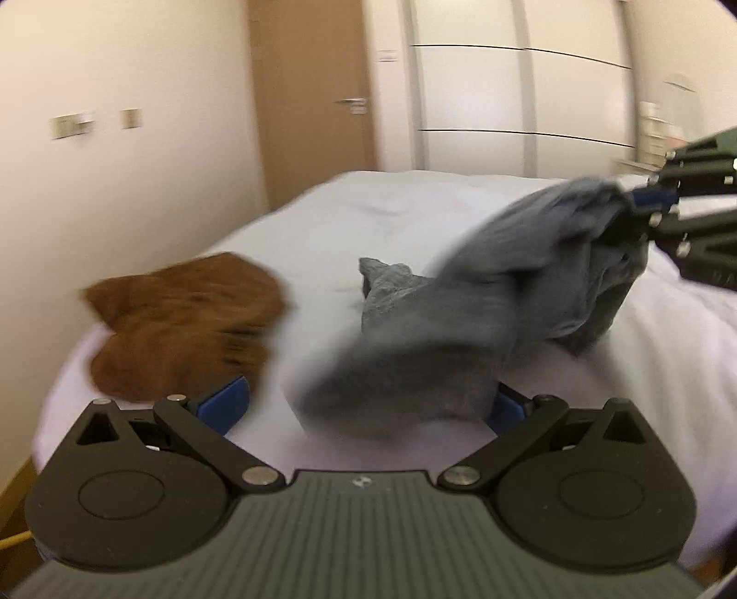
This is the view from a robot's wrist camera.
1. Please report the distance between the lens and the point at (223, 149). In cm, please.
About 215.3 cm.
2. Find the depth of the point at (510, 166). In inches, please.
About 89.8 in.
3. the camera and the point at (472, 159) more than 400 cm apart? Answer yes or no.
No.
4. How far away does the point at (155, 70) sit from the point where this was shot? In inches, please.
About 54.8 in.
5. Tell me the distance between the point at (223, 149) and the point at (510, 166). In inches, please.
About 82.2 in.
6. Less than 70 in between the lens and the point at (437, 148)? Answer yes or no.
No.
